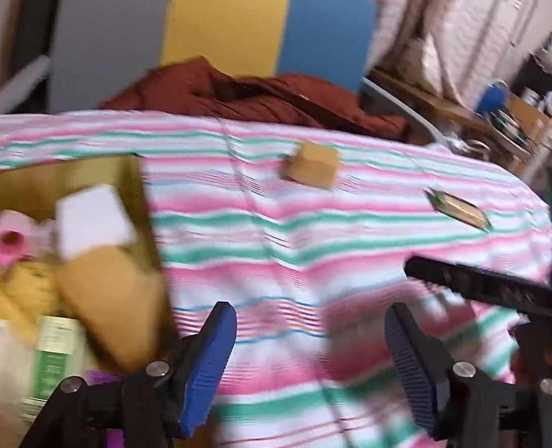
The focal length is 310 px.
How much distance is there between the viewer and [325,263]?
0.952 ft

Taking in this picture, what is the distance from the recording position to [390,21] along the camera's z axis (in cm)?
108.9

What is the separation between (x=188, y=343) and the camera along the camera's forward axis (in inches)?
3.69

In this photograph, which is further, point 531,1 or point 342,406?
point 531,1

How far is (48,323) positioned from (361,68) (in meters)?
1.23

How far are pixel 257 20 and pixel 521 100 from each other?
6.999 feet

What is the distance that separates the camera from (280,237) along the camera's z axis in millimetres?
308

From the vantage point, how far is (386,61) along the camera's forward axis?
50.95 inches

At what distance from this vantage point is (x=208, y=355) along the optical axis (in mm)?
91

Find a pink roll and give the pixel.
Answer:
(12, 243)

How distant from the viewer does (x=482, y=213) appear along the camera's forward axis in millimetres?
462

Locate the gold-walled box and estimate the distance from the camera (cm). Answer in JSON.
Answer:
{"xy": [134, 180], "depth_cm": 27.2}

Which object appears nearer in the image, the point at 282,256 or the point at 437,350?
the point at 437,350

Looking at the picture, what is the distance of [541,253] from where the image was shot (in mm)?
429

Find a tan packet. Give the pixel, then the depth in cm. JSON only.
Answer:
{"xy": [114, 301], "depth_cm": 15.8}

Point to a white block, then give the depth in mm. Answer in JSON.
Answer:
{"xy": [93, 218], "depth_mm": 217}

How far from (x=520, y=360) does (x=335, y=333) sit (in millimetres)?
143

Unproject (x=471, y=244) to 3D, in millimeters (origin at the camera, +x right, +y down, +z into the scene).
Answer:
(280, 29, 386)

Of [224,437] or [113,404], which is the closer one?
[113,404]

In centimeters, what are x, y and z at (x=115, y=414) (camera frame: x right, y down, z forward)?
(-4.5, 5.1, 6.5)

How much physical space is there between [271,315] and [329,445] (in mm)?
104
